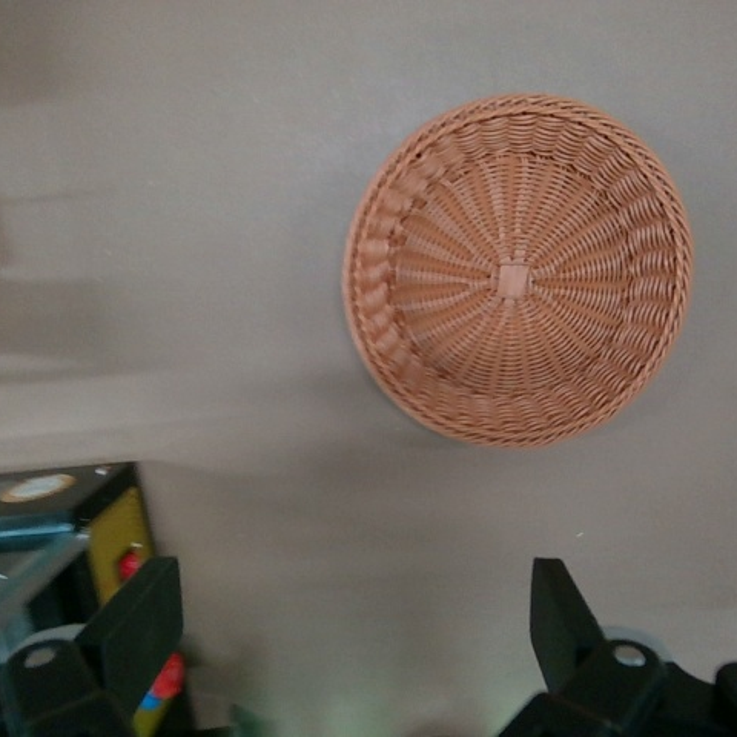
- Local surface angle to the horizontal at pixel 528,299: 1 deg
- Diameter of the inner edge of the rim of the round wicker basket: 274 millimeters
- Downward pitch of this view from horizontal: 77 deg
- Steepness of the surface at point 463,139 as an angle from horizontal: 54 deg
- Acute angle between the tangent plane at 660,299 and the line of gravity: 38 deg
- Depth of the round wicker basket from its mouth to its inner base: 46 millimeters
